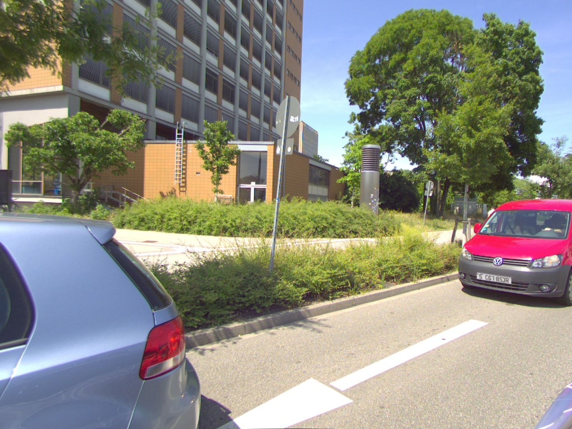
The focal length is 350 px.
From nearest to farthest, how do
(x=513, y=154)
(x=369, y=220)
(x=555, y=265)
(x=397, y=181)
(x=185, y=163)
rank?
(x=555, y=265) < (x=369, y=220) < (x=185, y=163) < (x=513, y=154) < (x=397, y=181)

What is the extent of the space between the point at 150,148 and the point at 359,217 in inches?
626

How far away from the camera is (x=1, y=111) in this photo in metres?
24.3

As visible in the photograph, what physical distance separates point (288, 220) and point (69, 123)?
1487cm

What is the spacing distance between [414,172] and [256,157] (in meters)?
13.4

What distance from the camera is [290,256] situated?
5.81 m

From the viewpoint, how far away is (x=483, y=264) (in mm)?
6127

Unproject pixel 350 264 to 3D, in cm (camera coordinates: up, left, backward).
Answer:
(-87, -119, -646)

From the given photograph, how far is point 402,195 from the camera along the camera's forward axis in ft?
136

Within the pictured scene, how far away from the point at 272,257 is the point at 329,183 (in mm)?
28526

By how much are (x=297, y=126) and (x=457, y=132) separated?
6.95 metres

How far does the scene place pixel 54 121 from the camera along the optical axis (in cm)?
1976

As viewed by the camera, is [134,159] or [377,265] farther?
[134,159]

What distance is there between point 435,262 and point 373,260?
2.10m

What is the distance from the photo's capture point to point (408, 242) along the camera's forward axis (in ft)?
27.0

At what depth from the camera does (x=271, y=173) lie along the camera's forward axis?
22.3 meters

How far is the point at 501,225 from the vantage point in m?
7.95

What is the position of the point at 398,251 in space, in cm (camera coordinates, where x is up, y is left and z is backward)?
(-72, -232, -724)

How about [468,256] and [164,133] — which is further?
[164,133]

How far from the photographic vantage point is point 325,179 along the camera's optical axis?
32.8m

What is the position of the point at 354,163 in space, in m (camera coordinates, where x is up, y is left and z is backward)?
(2.98, -4.11, -21.30)

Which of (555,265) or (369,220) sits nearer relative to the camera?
(555,265)

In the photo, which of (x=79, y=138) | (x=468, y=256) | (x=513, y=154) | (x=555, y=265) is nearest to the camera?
(x=555, y=265)
